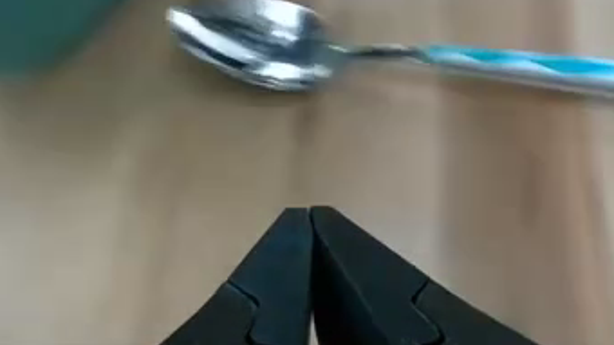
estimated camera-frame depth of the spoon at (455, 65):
18.7cm
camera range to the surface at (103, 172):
16.7cm
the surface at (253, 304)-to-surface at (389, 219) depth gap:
9.5cm
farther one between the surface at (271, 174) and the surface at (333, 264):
the surface at (271, 174)
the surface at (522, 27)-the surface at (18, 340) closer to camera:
the surface at (18, 340)
